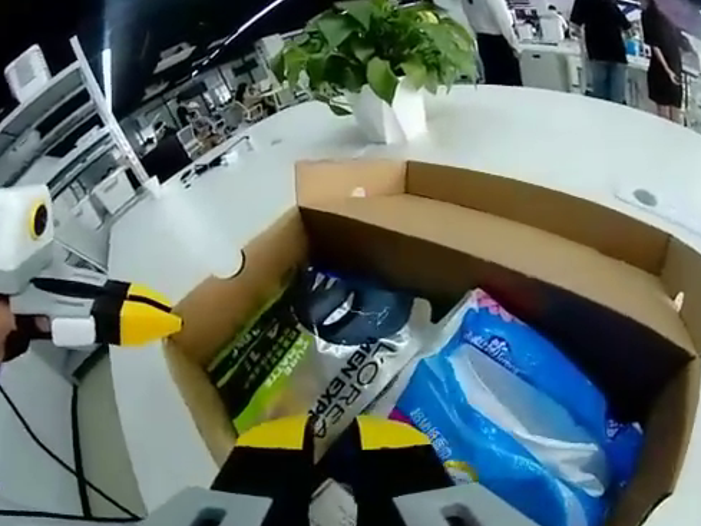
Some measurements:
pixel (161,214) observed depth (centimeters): 79.6
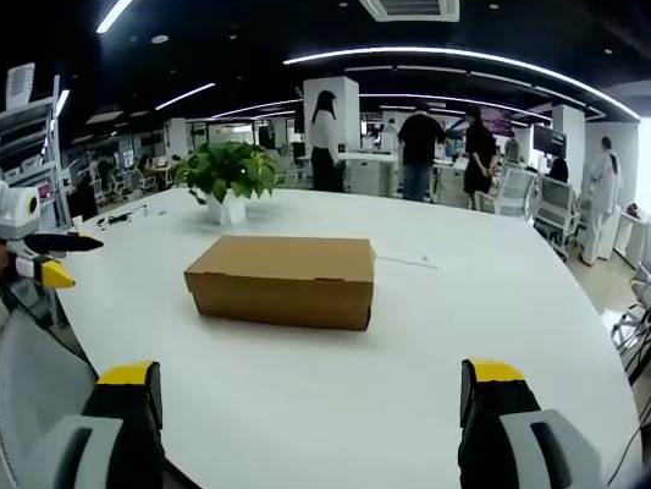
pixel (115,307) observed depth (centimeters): 40.3
